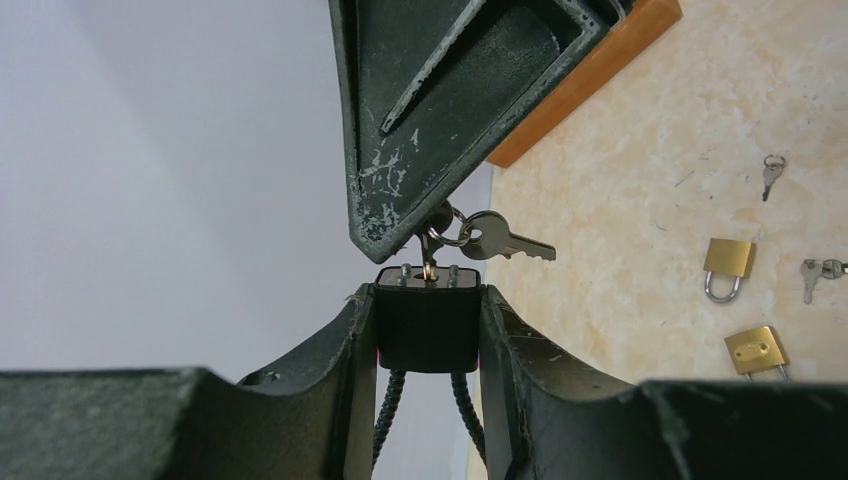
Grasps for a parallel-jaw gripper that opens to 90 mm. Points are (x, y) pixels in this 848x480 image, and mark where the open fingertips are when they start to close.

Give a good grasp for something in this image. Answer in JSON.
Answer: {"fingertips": [[753, 380], [763, 312]]}

